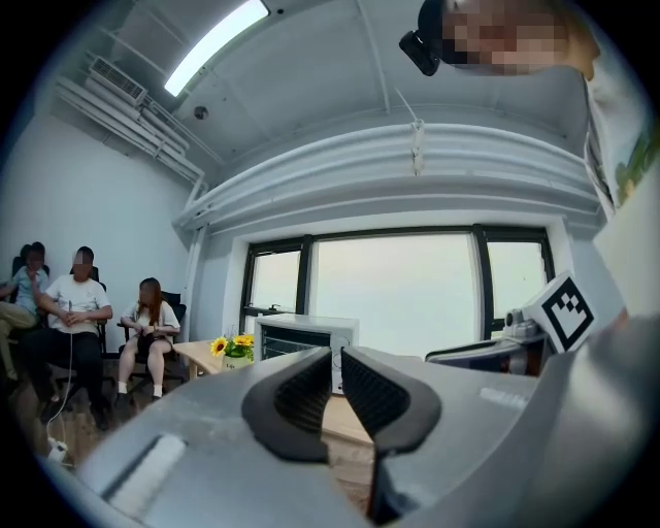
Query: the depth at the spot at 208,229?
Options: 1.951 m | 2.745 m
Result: 1.951 m
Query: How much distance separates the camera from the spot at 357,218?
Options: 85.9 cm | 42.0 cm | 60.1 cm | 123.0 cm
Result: 123.0 cm
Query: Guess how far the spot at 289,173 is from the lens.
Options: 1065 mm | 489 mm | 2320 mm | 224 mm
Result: 1065 mm
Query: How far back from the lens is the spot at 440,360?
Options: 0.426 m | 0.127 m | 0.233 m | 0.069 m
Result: 0.127 m
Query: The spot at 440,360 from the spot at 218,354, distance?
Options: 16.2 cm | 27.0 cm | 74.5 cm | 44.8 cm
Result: 74.5 cm
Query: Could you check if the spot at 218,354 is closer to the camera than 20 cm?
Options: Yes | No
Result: No
